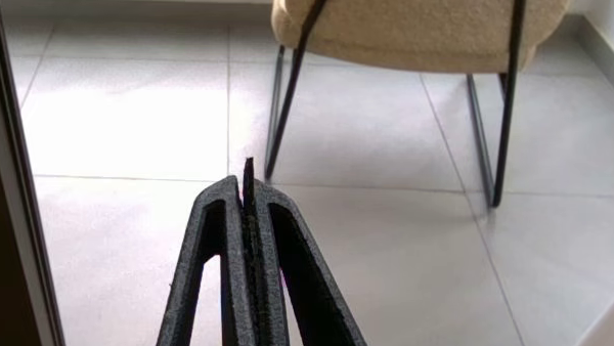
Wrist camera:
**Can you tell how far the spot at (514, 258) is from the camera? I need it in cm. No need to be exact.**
Roughly 162 centimetres.

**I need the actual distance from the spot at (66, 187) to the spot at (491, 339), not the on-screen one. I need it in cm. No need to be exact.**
My estimate is 106 centimetres.

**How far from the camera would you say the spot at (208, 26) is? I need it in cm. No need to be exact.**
Roughly 237 centimetres from the viewpoint.

